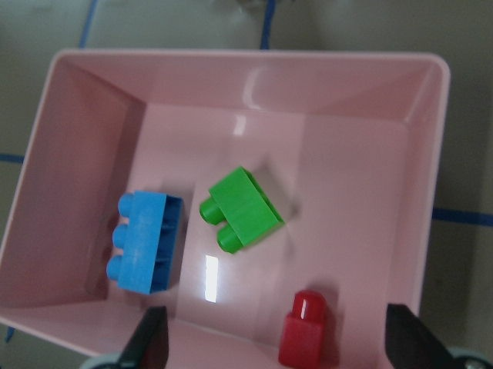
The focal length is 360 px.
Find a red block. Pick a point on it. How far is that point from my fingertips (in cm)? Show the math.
Where the fingertips would meet: pixel (274, 313), depth ≈ 16.0 cm
Red block: pixel (302, 340), depth ≈ 28.6 cm
Forward = object depth - fingertip depth = 28.6 - 16.0 = 12.6 cm
Right of the fingertips ≈ 3.2 cm
Down from the fingertips ≈ 6.7 cm
Straight-line distance = sqrt(forward^2 + right^2 + down^2) = sqrt(12.6^2 + 3.2^2 + 6.7^2) = 14.6 cm
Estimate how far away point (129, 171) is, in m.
0.400
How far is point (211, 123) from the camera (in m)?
0.379
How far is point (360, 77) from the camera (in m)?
0.263
